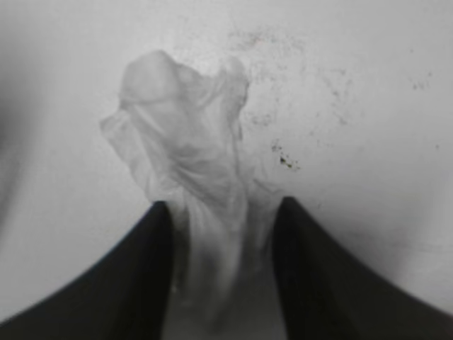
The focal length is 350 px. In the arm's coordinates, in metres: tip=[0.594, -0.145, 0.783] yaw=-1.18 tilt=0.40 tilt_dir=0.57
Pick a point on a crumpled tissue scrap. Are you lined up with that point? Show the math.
Crumpled tissue scrap: pixel (188, 176)
Where the gripper would land: (224, 230)
Offset right in the image ≈ -0.010 m
Offset up in the image ≈ 0.020 m
Image right, in the arm's axes = (cos(yaw), sin(yaw)) = (cos(-1.18), sin(-1.18)) = (0.381, -0.925)
Image up, in the arm's axes = (-sin(yaw), cos(yaw)) = (0.925, 0.381)
Move = offset right · image right + offset up · image up = -0.010 · (0.381, -0.925) + 0.020 · (0.925, 0.381) = (0.015, 0.017) m
Goal = tip + move = (0.594, -0.145) + (0.015, 0.017) = (0.609, -0.128) m
Distance to move = √(0.015² + 0.017²) = 0.023 m
Lined up (within 0.02 m)? 0.023 ≥ 0.02, so no
